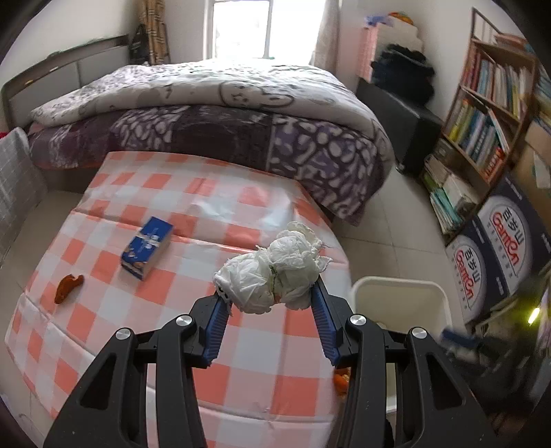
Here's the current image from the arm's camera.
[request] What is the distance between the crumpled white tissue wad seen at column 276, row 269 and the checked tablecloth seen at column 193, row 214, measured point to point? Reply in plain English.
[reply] The distance of the crumpled white tissue wad seen at column 276, row 269 from the checked tablecloth seen at column 193, row 214 is about 30.9 centimeters.
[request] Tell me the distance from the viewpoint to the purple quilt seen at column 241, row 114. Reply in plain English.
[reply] The camera depth at the purple quilt seen at column 241, row 114 is 49.5 centimeters.
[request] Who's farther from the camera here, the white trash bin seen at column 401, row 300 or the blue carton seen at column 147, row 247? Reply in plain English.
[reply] As for the white trash bin seen at column 401, row 300 and the blue carton seen at column 147, row 247, the farther away is the white trash bin.
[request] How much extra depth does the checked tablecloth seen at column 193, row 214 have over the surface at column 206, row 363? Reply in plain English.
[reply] Measured from the camera, the checked tablecloth seen at column 193, row 214 sits behind the surface at column 206, row 363 by 31.6 centimeters.
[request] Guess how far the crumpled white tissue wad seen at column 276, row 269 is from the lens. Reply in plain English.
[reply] The depth of the crumpled white tissue wad seen at column 276, row 269 is 10.9 centimeters.
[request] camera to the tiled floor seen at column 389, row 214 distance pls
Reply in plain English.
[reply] The tiled floor seen at column 389, row 214 appears at a camera distance of 85.4 centimeters.
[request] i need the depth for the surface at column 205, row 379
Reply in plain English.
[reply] Relative to the camera, the surface at column 205, row 379 sits at a depth of 21.1 centimeters.
